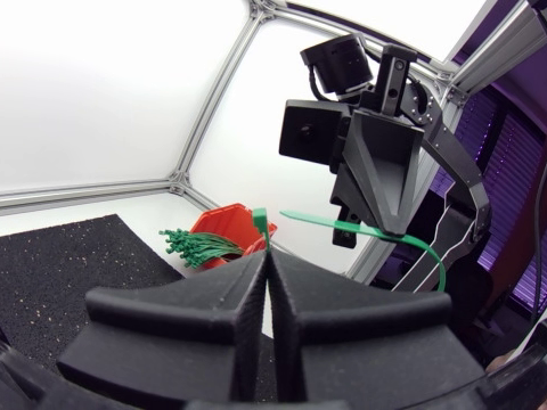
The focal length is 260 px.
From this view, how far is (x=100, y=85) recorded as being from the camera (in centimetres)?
45.8

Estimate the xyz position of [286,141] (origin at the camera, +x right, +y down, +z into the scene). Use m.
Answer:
(0.011, -0.050, 0.201)

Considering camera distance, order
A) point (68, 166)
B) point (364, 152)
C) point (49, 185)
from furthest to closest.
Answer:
point (68, 166), point (49, 185), point (364, 152)

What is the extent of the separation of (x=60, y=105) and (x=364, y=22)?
0.830 metres

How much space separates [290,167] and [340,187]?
25.98 inches

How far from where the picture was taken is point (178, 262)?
1.851 ft

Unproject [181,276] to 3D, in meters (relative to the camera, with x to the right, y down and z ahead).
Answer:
(-0.196, 0.156, 0.520)

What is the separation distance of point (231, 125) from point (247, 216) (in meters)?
0.336

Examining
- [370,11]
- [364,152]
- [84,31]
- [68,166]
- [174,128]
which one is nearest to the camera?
[364,152]

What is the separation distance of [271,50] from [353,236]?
0.799m

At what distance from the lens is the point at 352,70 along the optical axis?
21.5 centimetres

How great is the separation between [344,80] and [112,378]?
260 millimetres

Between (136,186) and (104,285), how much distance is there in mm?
422

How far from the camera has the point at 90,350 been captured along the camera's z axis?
0.093 ft

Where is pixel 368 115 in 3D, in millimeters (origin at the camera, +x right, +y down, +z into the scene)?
(59, -54, 145)

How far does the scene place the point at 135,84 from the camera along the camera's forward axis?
549 mm

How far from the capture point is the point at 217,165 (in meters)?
0.896

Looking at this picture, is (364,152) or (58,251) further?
(58,251)

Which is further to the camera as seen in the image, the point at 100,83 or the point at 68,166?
the point at 68,166

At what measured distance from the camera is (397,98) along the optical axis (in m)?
0.144

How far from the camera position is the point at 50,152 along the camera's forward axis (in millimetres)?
420

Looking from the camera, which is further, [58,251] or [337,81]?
[58,251]

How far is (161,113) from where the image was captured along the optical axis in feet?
2.296
